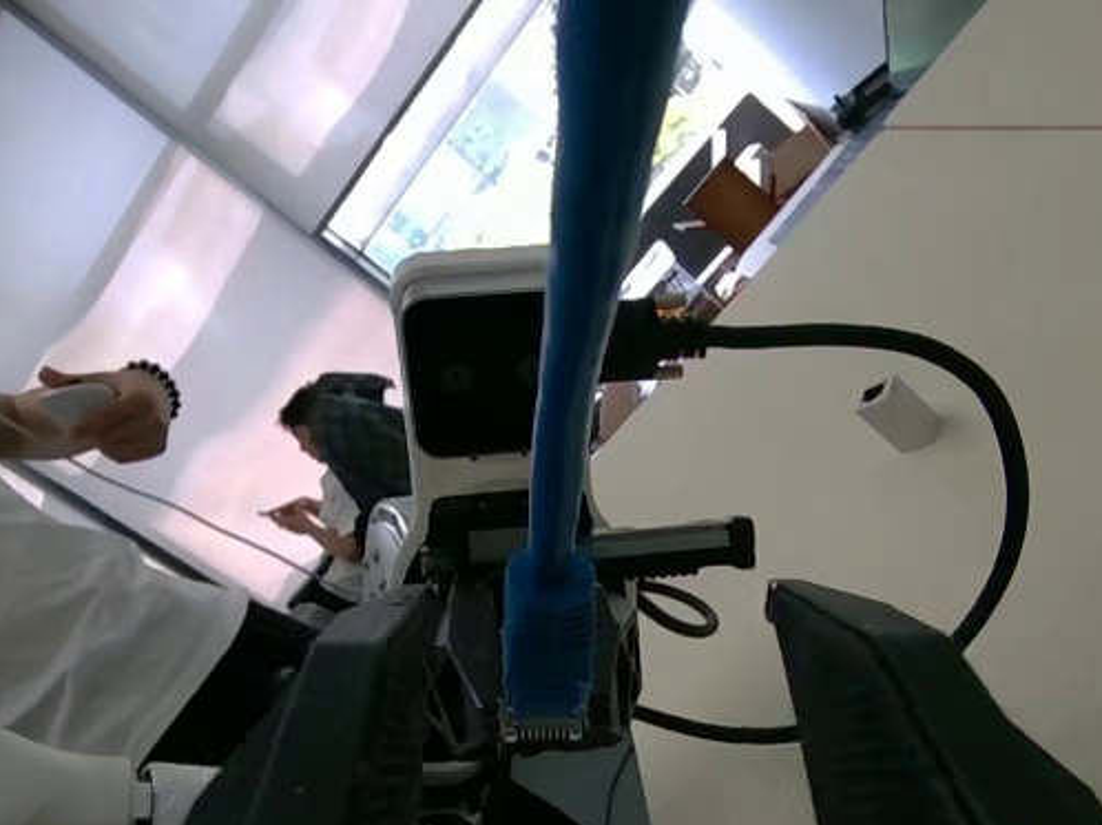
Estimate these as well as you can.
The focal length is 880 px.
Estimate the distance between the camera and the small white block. 395 millimeters
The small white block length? 37 millimeters
